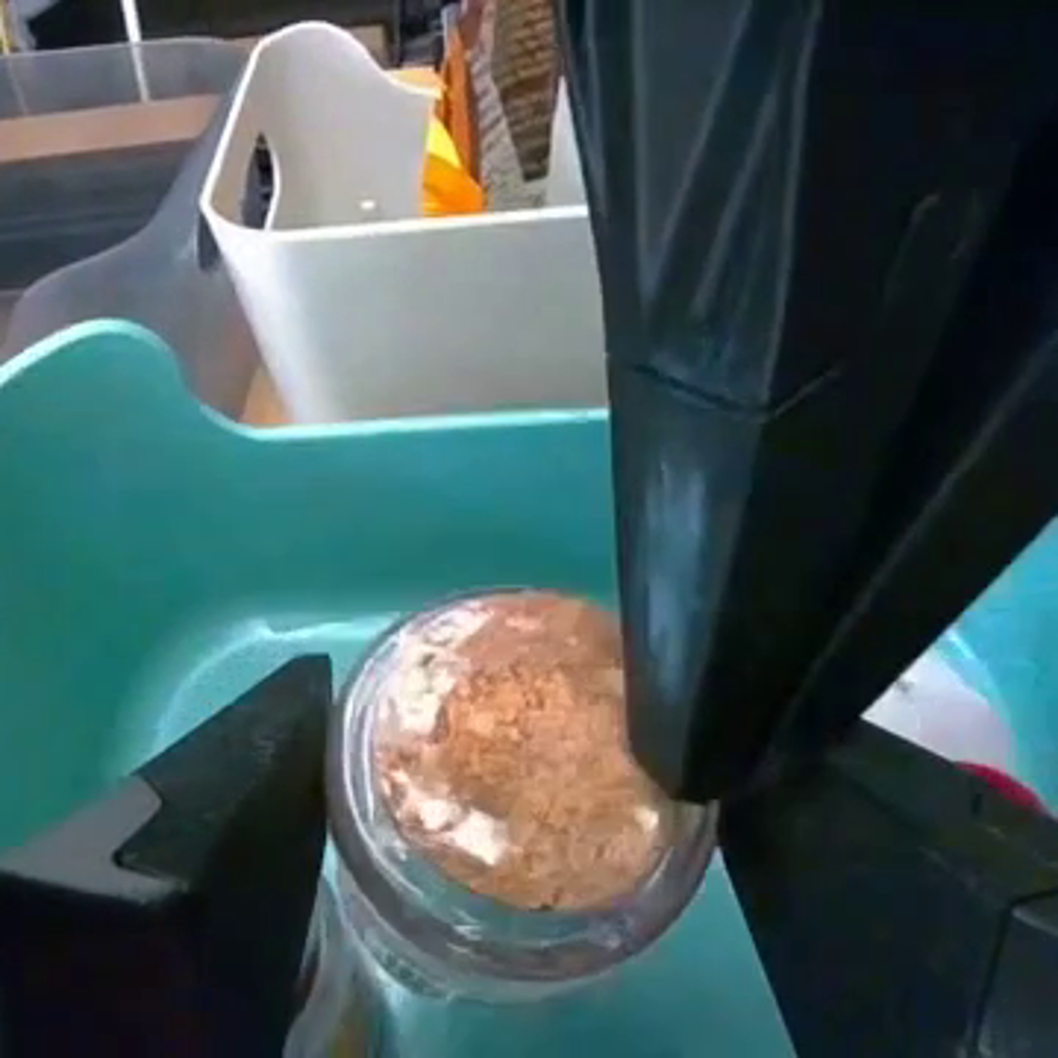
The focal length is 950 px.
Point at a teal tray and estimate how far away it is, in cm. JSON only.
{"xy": [195, 545], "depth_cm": 21.3}
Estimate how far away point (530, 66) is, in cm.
21.9
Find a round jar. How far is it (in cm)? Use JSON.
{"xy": [527, 856], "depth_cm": 8.4}
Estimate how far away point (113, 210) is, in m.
0.373
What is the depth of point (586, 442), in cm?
19.9
